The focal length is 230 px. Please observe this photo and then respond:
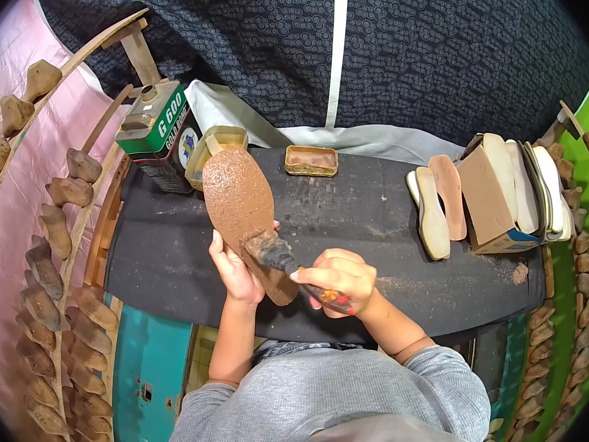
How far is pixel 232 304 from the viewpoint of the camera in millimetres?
288

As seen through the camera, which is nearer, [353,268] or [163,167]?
[353,268]

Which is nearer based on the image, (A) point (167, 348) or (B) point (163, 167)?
(B) point (163, 167)

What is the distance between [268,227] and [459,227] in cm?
52.6

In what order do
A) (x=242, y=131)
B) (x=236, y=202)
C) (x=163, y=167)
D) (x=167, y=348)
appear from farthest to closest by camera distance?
1. (x=167, y=348)
2. (x=242, y=131)
3. (x=163, y=167)
4. (x=236, y=202)

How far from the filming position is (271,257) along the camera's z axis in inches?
9.51

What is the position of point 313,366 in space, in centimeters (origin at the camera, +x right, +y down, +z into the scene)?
(2.6, 18.5, 24.6)

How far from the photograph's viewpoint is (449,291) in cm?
44.4

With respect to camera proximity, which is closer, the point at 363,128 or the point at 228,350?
the point at 228,350

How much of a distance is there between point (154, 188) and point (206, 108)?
0.31 metres

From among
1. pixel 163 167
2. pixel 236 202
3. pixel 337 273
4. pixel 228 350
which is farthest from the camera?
pixel 163 167

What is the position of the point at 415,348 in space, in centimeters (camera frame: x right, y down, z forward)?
(20.5, 21.3, 29.9)

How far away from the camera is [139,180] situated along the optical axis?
0.56m

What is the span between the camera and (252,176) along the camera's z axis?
0.29 metres

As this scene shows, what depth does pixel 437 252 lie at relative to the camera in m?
0.45

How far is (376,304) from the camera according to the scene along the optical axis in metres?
0.28

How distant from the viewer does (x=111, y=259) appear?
18.15 inches

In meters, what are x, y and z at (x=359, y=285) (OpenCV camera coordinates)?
(0.063, 0.062, 0.208)

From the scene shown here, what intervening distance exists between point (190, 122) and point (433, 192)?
25.35 inches

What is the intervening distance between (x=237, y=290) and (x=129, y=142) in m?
0.34

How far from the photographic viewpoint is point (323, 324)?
429mm

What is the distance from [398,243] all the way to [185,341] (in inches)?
28.26

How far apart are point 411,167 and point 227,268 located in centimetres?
57.5
